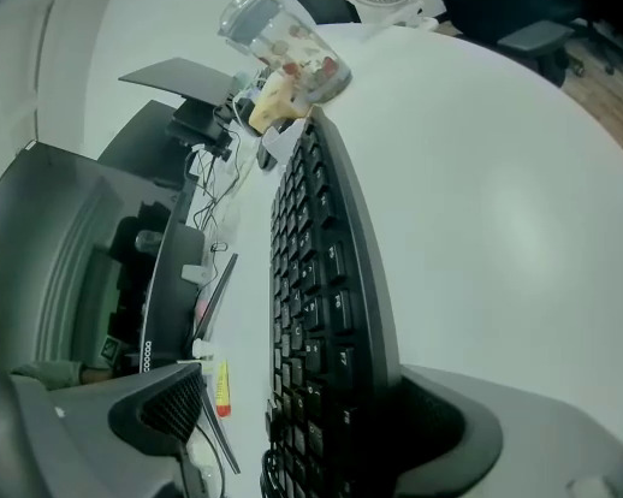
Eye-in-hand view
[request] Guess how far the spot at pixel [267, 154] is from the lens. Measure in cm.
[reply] 26.7
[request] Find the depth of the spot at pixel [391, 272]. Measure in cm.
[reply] 11.7
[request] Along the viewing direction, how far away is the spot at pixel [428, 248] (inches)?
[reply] 4.2
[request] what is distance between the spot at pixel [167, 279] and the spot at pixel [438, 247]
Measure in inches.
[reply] 15.6
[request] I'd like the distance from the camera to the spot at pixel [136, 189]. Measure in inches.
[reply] 9.8
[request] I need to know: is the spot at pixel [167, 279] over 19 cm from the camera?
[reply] yes
